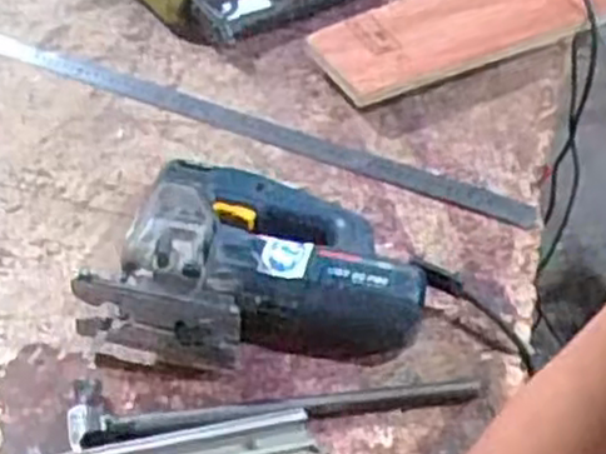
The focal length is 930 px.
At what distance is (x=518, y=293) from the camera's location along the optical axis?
766 mm

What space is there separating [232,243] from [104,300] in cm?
10.6

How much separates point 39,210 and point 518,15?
1.667 ft

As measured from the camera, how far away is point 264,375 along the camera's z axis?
71.0cm

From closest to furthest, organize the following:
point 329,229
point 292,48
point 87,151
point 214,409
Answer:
point 214,409, point 329,229, point 87,151, point 292,48

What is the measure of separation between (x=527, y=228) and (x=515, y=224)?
0.011 metres

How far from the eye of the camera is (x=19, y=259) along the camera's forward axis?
2.587ft

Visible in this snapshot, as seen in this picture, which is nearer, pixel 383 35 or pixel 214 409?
pixel 214 409

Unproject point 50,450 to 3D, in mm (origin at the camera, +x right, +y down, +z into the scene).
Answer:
(-179, 159, 652)

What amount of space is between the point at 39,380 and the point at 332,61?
0.424m

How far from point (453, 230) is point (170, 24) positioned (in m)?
0.411

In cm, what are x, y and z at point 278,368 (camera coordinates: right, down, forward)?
(-1.9, 10.8, 71.8)

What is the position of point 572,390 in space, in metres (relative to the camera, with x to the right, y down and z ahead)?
(0.114, 0.070, 0.410)

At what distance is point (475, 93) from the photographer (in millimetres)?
928

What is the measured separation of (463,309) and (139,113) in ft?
1.239

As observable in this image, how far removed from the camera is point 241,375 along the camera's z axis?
712 millimetres

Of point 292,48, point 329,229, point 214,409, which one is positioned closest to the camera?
point 214,409

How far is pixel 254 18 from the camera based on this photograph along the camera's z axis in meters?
0.978

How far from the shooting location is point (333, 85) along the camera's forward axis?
92.5 centimetres

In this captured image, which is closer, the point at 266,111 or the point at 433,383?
the point at 433,383

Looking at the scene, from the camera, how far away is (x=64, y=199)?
0.836 metres

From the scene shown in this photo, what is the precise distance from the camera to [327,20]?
0.988 meters

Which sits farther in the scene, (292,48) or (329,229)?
(292,48)
